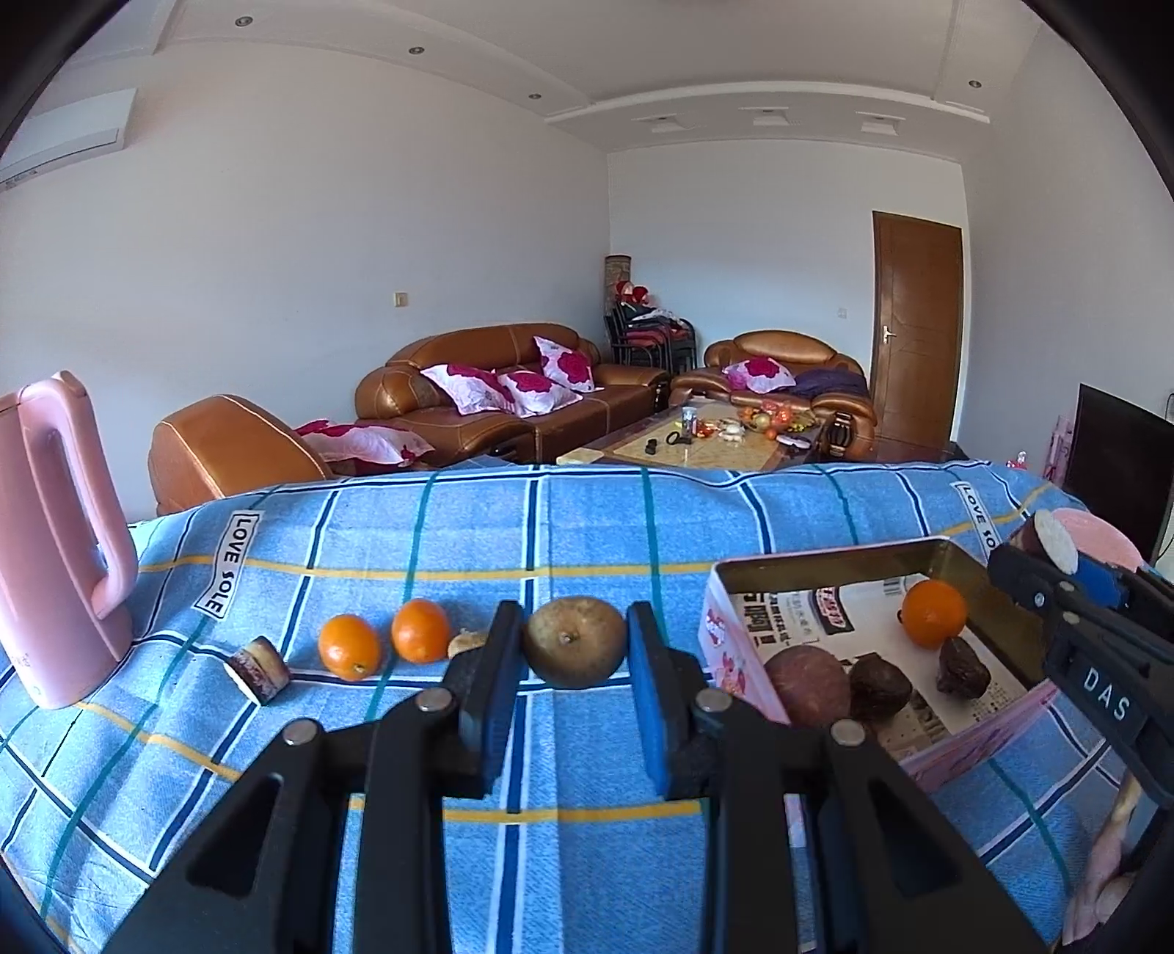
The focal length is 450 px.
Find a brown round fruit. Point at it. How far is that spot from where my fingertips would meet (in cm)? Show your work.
Where the fingertips would meet: pixel (572, 619), depth: about 13.1 cm
Brown round fruit: pixel (577, 641), depth: about 10.5 cm
Ahead = object depth - fingertip depth = 10.5 - 13.1 = -2.6 cm
Right of the fingertips: about 0.1 cm
Down from the fingertips: about -0.1 cm
Straight-line distance = sqrt(ahead^2 + right^2 + down^2) = sqrt((-2.6)^2 + 0.1^2 + (-0.1)^2) = 2.6 cm
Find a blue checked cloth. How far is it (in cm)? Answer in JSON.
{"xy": [572, 856], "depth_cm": 12.8}
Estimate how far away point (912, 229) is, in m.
2.533
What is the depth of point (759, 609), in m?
0.248
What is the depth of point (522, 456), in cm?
207.0
